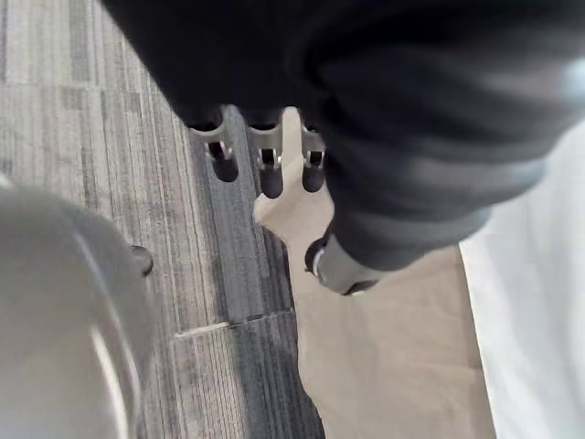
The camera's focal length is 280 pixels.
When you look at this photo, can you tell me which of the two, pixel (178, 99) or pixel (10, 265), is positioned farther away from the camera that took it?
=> pixel (10, 265)
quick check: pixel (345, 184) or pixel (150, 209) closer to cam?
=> pixel (345, 184)
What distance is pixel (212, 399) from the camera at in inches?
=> 18.9
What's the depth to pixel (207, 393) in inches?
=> 18.9
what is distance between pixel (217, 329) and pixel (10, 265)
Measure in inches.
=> 16.5
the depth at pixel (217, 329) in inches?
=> 19.9
